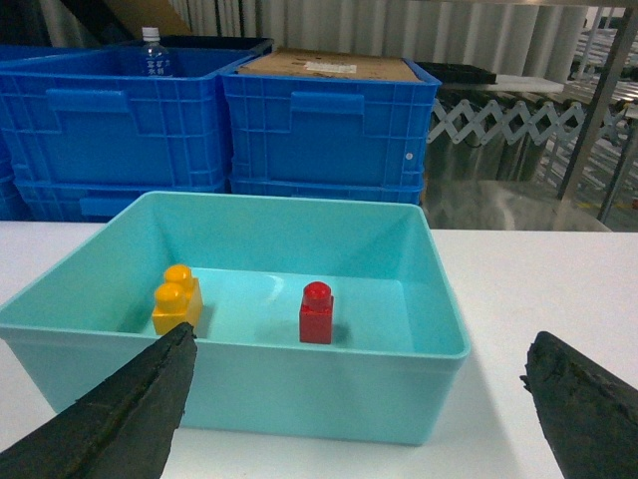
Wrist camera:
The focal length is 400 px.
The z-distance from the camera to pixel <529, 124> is 109.3 cm.
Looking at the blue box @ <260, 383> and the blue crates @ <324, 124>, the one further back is the blue crates.
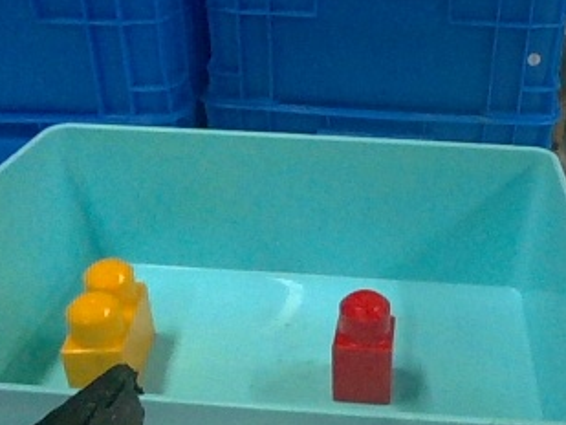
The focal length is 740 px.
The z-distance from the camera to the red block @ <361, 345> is 36.0 cm.
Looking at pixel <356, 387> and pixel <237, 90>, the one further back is pixel <237, 90>.
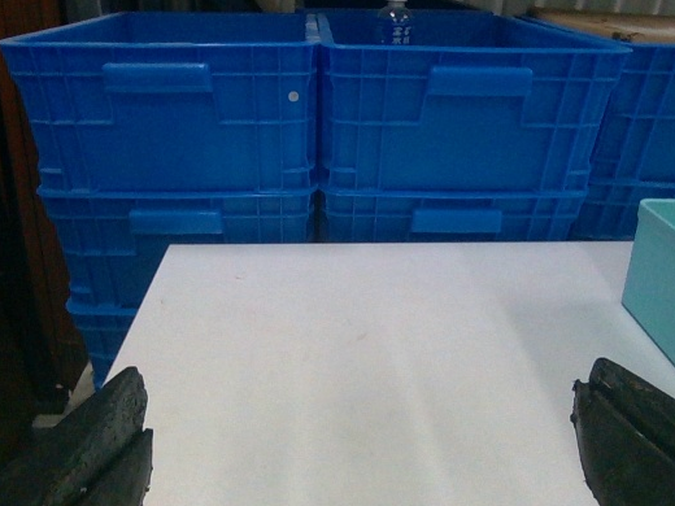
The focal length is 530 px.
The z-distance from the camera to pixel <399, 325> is 47.5 cm.
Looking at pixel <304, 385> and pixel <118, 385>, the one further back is pixel <304, 385>.
